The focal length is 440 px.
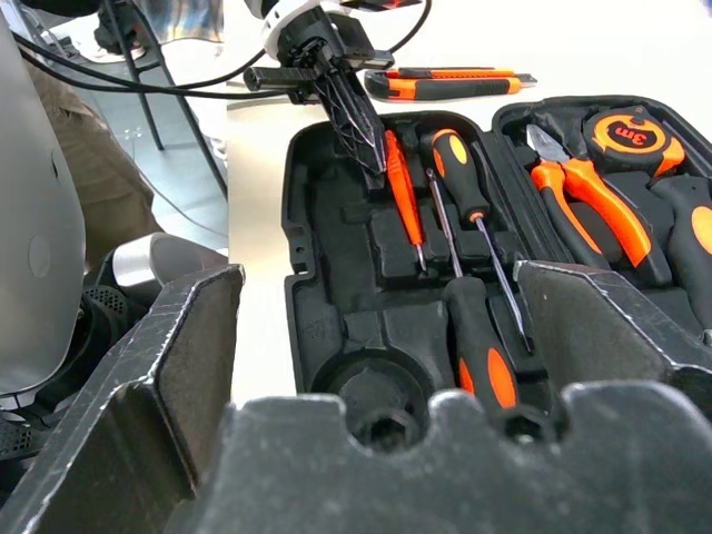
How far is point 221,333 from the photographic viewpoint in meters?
0.083

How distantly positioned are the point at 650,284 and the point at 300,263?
0.185m

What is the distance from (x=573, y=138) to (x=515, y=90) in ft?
0.311

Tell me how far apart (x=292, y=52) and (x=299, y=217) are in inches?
4.12

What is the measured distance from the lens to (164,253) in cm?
41.2

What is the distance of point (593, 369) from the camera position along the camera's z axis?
0.240ft

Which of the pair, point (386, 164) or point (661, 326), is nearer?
point (661, 326)

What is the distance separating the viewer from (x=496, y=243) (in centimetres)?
24.9

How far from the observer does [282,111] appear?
1.210 ft

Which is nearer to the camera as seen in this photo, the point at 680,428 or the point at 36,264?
the point at 680,428

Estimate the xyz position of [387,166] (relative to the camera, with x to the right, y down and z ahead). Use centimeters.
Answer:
(2.5, -6.4, 28.8)

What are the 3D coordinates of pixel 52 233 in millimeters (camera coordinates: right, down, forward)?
(-167, -17, 246)

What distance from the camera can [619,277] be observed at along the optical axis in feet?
0.241

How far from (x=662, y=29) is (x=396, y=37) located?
0.268 m

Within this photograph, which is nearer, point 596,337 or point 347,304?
point 596,337

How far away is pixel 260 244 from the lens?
0.277 m

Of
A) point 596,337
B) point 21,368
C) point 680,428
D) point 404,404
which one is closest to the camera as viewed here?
point 680,428

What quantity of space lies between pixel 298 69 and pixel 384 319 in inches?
6.54

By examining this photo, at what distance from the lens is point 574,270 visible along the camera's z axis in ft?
0.260

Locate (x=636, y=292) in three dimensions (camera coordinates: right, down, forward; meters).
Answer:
(0.047, 0.005, 0.070)

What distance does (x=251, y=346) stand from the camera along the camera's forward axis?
23.3 cm

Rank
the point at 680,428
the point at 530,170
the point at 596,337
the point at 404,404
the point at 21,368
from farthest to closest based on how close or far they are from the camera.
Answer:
1. the point at 530,170
2. the point at 21,368
3. the point at 404,404
4. the point at 596,337
5. the point at 680,428
